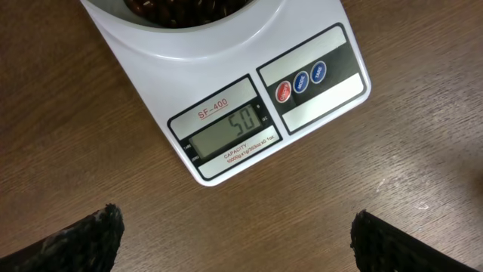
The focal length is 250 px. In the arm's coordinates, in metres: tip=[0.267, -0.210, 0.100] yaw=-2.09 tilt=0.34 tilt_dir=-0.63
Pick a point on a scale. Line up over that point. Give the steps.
Scale: at (219, 84)
Where the gripper would land: (236, 166)
Gap right in the picture ≈ -0.011 m
Gap up in the picture ≈ 0.060 m
Picture right, in the arm's axes = (cos(yaw), sin(yaw)) = (cos(-2.09), sin(-2.09)) = (-0.496, -0.868)
Picture up, in the arm's axes = (-sin(yaw), cos(yaw)) = (0.868, -0.496)
Move = gap right * picture right + gap up * picture up = -0.011 * (-0.496, -0.868) + 0.060 * (0.868, -0.496) = (0.058, -0.020) m
New position = tip + move = (0.267, -0.210) + (0.058, -0.020) = (0.325, -0.230) m
Distance to move = sqrt(0.058^2 + (-0.020)^2) = 0.061 m
Already lined up (within 0.02 m)? 0.061 >= 0.02, so no
